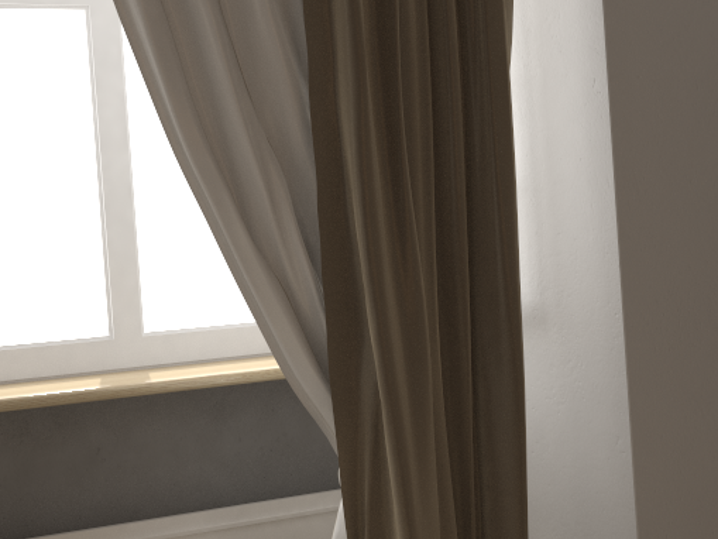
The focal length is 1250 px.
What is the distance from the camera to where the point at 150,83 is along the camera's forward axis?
2.50 meters

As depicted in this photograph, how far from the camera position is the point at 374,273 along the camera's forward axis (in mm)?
2543

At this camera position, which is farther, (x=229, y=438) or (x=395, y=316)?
(x=229, y=438)

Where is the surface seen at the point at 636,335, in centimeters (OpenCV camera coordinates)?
(61, 15, 285)

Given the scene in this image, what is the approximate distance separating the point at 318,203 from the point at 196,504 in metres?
1.08

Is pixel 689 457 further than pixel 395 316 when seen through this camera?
Yes

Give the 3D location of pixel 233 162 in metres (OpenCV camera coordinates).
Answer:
(-0.26, -0.22, 2.59)

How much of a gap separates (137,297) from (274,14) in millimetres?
1037

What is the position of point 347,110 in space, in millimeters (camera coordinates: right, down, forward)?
(-24, -323, 2566)

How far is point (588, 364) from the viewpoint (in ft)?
9.64

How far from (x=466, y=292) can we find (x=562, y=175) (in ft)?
1.36

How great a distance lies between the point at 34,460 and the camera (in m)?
3.06

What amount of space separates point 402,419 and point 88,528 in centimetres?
103

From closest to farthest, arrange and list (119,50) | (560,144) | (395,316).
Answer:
(395,316), (560,144), (119,50)

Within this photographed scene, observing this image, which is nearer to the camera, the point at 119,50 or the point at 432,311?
the point at 432,311

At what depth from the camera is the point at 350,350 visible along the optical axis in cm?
262

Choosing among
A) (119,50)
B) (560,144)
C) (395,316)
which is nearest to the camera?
(395,316)

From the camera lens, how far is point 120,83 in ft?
10.9

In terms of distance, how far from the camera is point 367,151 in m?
2.55

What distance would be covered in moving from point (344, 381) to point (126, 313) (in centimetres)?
92

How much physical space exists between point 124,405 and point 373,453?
86 cm

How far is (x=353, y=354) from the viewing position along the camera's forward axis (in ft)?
8.59

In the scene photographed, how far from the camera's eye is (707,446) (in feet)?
9.65
